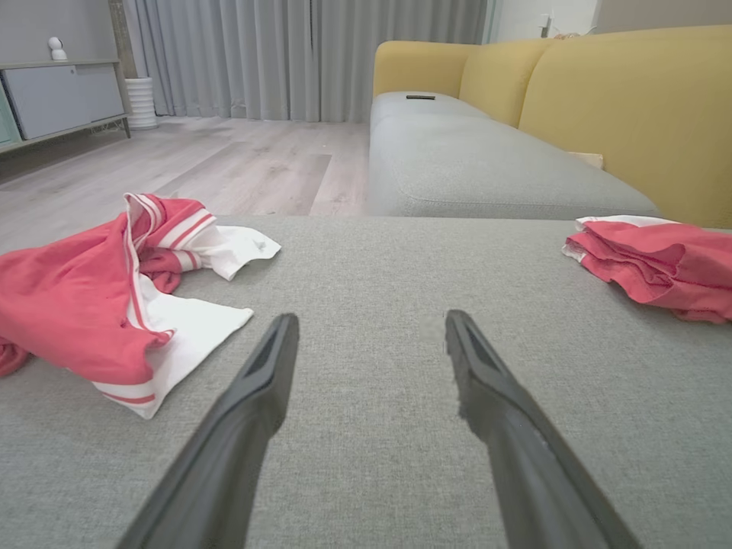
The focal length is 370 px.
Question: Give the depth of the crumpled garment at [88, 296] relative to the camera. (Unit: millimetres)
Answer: About 272 mm.

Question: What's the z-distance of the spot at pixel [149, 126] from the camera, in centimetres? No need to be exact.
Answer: Close to 306 cm.

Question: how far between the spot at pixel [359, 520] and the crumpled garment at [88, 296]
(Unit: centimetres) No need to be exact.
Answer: Approximately 25 cm.

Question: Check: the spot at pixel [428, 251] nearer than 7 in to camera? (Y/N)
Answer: N

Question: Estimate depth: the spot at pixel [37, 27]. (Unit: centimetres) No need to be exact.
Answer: Somewhere near 231 cm.

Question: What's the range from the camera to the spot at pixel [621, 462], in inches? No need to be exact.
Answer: The camera is 8 in from the spot at pixel [621, 462].

